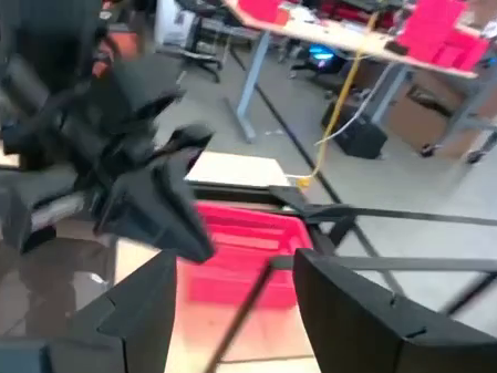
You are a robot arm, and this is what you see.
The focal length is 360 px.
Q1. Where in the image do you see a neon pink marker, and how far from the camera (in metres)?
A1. neon pink marker not visible

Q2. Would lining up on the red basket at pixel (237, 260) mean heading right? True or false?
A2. true

